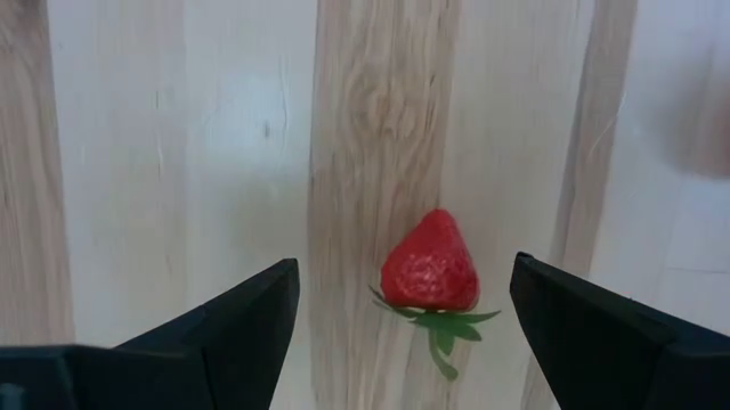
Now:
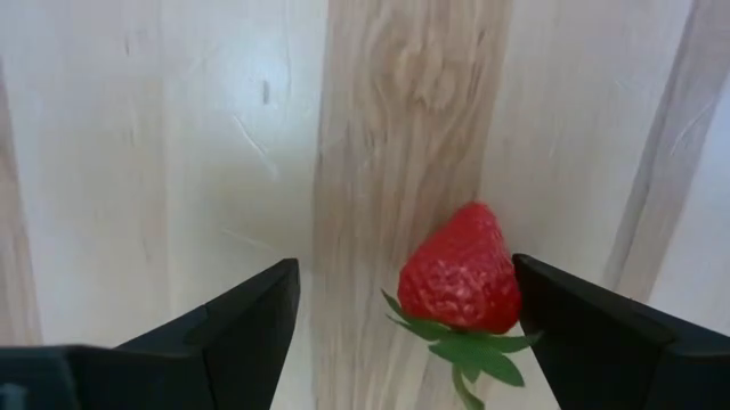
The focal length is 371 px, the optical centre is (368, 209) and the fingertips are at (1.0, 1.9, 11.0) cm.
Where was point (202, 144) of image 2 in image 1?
[215, 173]
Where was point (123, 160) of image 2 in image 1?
[151, 189]
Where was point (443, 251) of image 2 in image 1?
[413, 246]
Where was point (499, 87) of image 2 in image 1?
[448, 118]
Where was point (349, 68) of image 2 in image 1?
[332, 109]
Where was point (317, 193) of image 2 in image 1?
[311, 206]
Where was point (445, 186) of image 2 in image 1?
[413, 195]
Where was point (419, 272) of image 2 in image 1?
[396, 264]
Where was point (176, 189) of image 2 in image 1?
[194, 211]
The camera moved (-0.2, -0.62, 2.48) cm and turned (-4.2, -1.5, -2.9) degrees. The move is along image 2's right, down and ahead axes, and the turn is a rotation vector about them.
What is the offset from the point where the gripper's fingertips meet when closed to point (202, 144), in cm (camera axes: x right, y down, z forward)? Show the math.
In image 1: (215, 173)
Lens distortion: small
Corrected for the turn = (215, 173) rotated by (4.2, 1.5, 2.9) degrees = (227, 138)
Parallax in x = 227 - 202 = 25 px
Pixels from centre = 227 - 368 = -141 px
Depth = (focal length * move right - pixels from centre * move ahead) / parallax = (371 * (-0.2) - (-141) * 2.48) / 25 = (-74.2 - (-349.68)) / 25 = 275.48 / 25 = 11.0 cm
Right of the camera = (x - centre x) * depth / focal length = (202 - 368) * 11.0 / 371 = -4.9 cm
Down from the camera = (y - centre y) * depth / focal length = (144 - 209) * 11.0 / 371 = -1.9 cm
From the fingertips = (right, down, depth) - fingertips = (-4.9, -1.9, 11.0) - (1.0, 1.9, 11.0) = (-5.9, -3.8, 0.0) cm
Is that point where the fingertips would close? no
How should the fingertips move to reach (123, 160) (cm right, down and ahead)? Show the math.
In image 1: (151, 189)
Lens distortion: small
Corrected for the turn = (151, 189) rotated by (4.2, 1.5, 2.9) degrees = (164, 151)
Parallax in x = 164 - 123 = 41 px
Pixels from centre = 164 - 368 = -204 px
Depth = (focal length * move right - pixels from centre * move ahead) / parallax = (371 * (-0.2) - (-204) * 2.48) / 41 = (-74.2 - (-505.92)) / 41 = 431.72 / 41 = 10.5 cm
Right of the camera = (x - centre x) * depth / focal length = (123 - 368) * 10.5 / 371 = -6.9 cm
Down from the camera = (y - centre y) * depth / focal length = (160 - 209) * 10.5 / 371 = -1.4 cm
From the fingertips = (right, down, depth) - fingertips = (-6.9, -1.4, 10.5) - (1.0, 1.9, 11.0) = (-7.9, -3.3, -0.5) cm
Is that point where the fingertips would close? no
